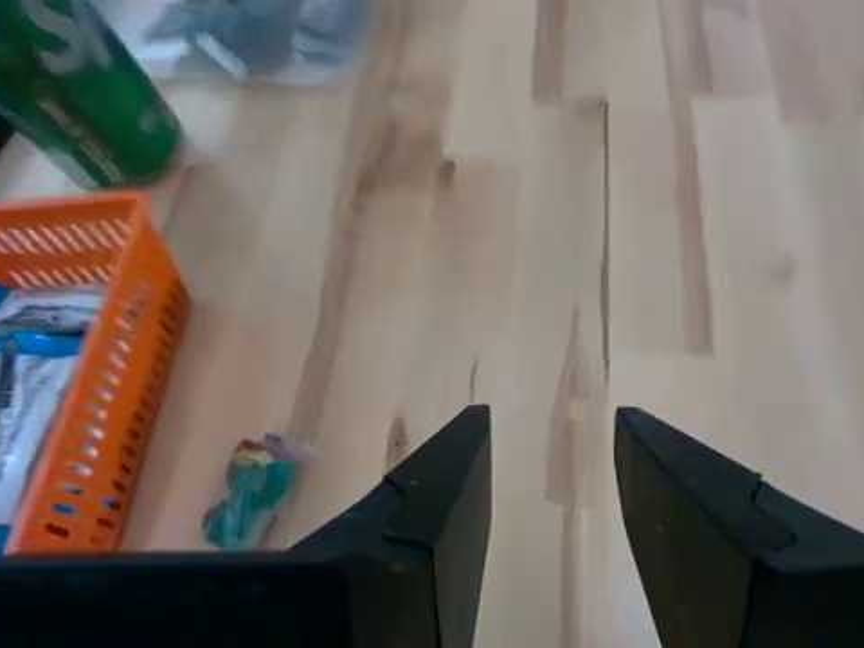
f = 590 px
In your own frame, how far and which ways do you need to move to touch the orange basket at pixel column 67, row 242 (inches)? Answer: 8.0 in to the left; 0.2 in up; 6.1 in forward.
